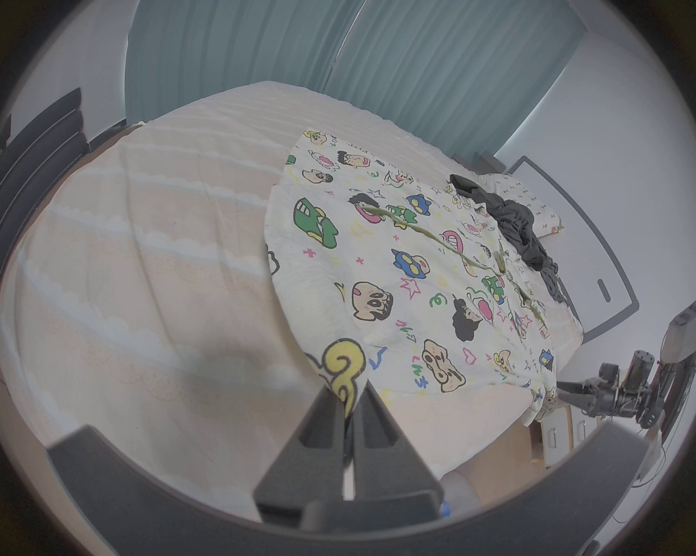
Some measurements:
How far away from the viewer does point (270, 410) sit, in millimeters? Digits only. 87
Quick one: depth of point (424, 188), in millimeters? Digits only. 370
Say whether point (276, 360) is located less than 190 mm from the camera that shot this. yes
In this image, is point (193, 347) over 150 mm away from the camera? no
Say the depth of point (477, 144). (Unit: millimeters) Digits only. 1346
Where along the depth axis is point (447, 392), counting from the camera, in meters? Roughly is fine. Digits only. 0.14
